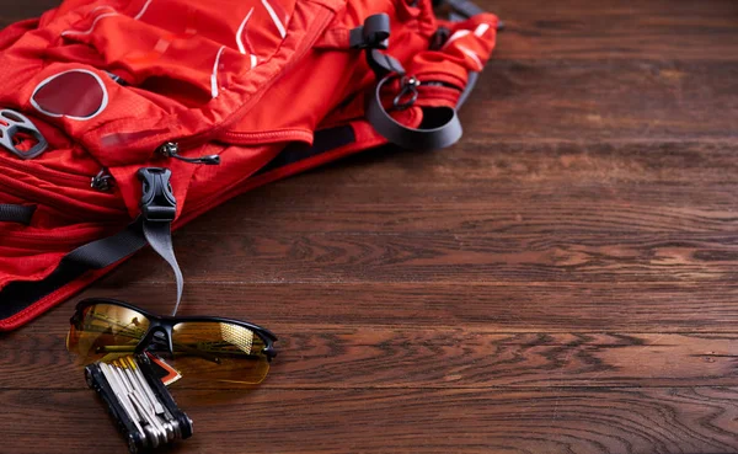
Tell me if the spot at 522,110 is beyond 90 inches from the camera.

No.

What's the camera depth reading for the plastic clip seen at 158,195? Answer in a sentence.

The plastic clip seen at 158,195 appears at a camera distance of 36.4 inches.

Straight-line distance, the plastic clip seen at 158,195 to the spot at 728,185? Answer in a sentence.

The distance separating the plastic clip seen at 158,195 and the spot at 728,185 is roughly 19.0 inches.

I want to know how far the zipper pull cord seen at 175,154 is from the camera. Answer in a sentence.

The depth at the zipper pull cord seen at 175,154 is 37.2 inches.

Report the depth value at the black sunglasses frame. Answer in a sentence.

From the lens, the black sunglasses frame is about 34.6 inches away.

